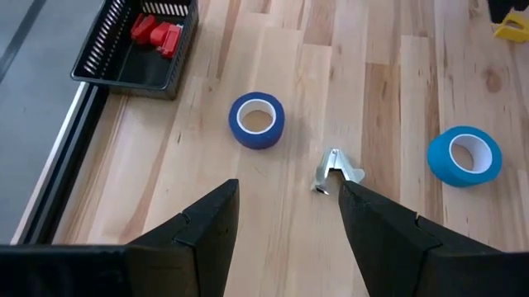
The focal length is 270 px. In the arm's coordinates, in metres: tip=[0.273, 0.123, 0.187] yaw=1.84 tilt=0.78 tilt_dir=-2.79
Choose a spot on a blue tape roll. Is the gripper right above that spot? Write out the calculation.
Blue tape roll: pixel (464, 155)
Spot straight below the gripper: (291, 243)
Offset right in the picture ≈ 0.197 m
Offset up in the picture ≈ 0.091 m
Picture right, in the arm's axes = (cos(yaw), sin(yaw)) = (cos(1.84), sin(1.84)) = (-0.266, 0.964)
Picture up, in the arm's axes = (-sin(yaw), cos(yaw)) = (-0.964, -0.266)
Move = offset right × picture right + offset up × picture up = 0.197 × (-0.266, 0.964) + 0.091 × (-0.964, -0.266) = (-0.140, 0.166) m
New position = tip + move = (0.273, 0.123) + (-0.140, 0.166) = (0.133, 0.289) m
Length of the move = √((-0.140)² + 0.166²) = 0.217 m
Lined up (within 0.02 m)? 0.217 ≥ 0.02, so no
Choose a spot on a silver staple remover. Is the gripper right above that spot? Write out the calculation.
Silver staple remover: pixel (333, 161)
Spot straight below the gripper: (291, 243)
Offset right in the picture ≈ 0.047 m
Offset up in the picture ≈ 0.080 m
Picture right, in the arm's axes = (cos(yaw), sin(yaw)) = (cos(1.84), sin(1.84)) = (-0.266, 0.964)
Picture up, in the arm's axes = (-sin(yaw), cos(yaw)) = (-0.964, -0.266)
Move = offset right × picture right + offset up × picture up = 0.047 × (-0.266, 0.964) + 0.080 × (-0.964, -0.266) = (-0.090, 0.024) m
New position = tip + move = (0.273, 0.123) + (-0.090, 0.024) = (0.183, 0.147) m
Length of the move = √((-0.090)² + 0.024²) = 0.093 m
Lined up (within 0.02 m)? 0.093 ≥ 0.02, so no
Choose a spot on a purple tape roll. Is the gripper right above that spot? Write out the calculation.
Purple tape roll: pixel (257, 120)
Spot straight below the gripper: (291, 243)
Offset right in the picture ≈ -0.035 m
Offset up in the picture ≈ 0.138 m
Picture right, in the arm's axes = (cos(yaw), sin(yaw)) = (cos(1.84), sin(1.84)) = (-0.266, 0.964)
Picture up, in the arm's axes = (-sin(yaw), cos(yaw)) = (-0.964, -0.266)
Move = offset right × picture right + offset up × picture up = -0.035 × (-0.266, 0.964) + 0.138 × (-0.964, -0.266) = (-0.124, -0.070) m
New position = tip + move = (0.273, 0.123) + (-0.124, -0.070) = (0.149, 0.053) m
Length of the move = √((-0.124)² + (-0.070)²) = 0.142 m
Lined up (within 0.02 m)? 0.142 ≥ 0.02, so no
